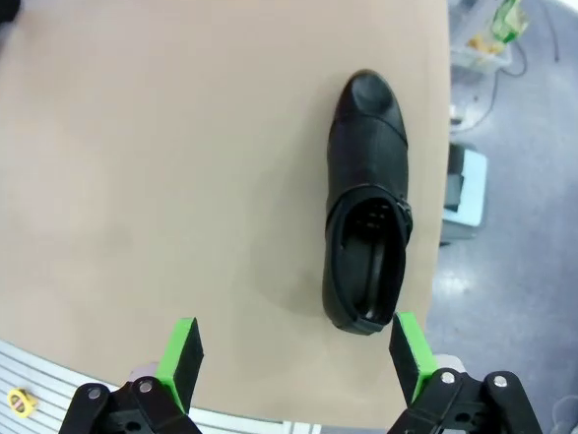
Compared with pixel (x=494, y=81), is the shoe located at (x=369, y=228) closer to the camera? Answer in JSON.
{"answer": true}
Quick one: depth of pixel (x=491, y=266), in cm? A rough figure will do. Answer in JSON.
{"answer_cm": 130}
Does the camera see pixel (x=488, y=143) at a greater distance than pixel (x=308, y=58)? Answer in JSON.
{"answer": true}
Pixel (x=308, y=92) — depth, in cm? A rough figure will do. Answer in JSON.
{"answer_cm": 39}
the camera and pixel (x=374, y=37) more than 90 cm apart? Answer in JSON.
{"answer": false}
What's the range from the camera to pixel (x=476, y=243), in cm? A rough figure will do. Answer in JSON.
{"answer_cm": 131}
Please give distance of the shoe located at (x=369, y=228) from pixel (x=308, y=92). (in cm) A rough figure will do. Answer in JSON.
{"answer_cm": 18}
